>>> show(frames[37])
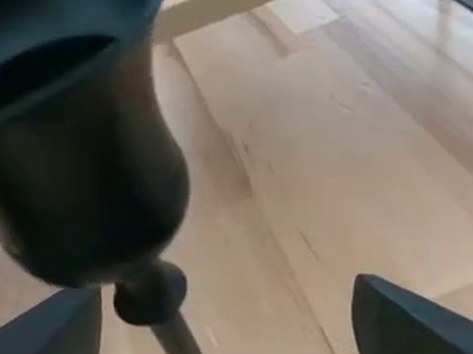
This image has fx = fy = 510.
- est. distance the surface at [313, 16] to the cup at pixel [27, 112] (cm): 45.6
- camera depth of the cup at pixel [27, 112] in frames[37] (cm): 3.7
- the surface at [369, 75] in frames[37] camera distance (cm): 38.2
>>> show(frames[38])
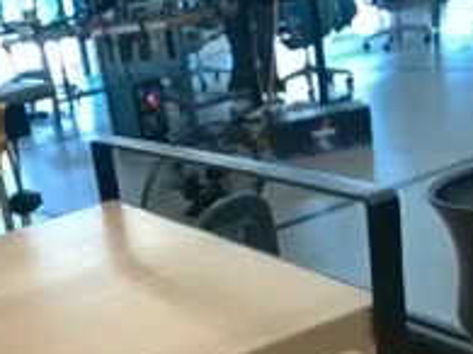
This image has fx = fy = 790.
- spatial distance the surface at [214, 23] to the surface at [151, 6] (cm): 35.9
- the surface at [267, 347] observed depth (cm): 22.7
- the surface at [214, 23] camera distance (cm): 449.2
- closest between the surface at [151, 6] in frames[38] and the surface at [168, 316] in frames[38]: surface at [168, 316] in frames[38]
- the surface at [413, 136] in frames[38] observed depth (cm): 442.5
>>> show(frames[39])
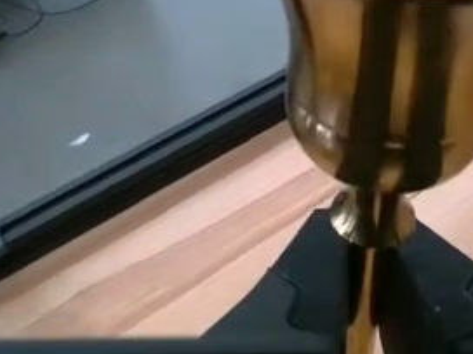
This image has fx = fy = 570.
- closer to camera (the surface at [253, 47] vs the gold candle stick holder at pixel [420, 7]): gold candle stick holder at pixel [420, 7]
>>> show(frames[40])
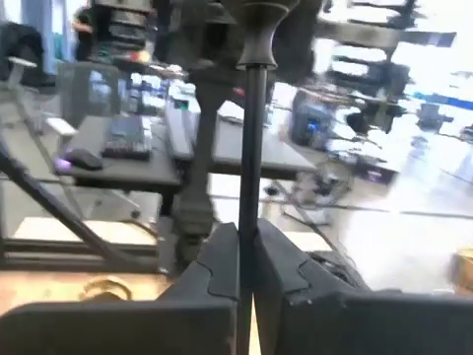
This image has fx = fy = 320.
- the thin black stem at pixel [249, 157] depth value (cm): 9.6
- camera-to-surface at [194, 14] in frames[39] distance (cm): 215.4
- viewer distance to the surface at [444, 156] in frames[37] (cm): 30.7
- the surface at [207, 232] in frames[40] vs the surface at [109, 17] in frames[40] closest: surface at [109, 17] in frames[40]
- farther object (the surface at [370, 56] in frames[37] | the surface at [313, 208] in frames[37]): surface at [370, 56] in frames[37]
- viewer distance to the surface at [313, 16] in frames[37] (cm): 46.4
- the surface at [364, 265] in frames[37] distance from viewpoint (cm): 26.3
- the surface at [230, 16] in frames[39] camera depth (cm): 209.4
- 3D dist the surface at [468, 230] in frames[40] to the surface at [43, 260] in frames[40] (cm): 386.2
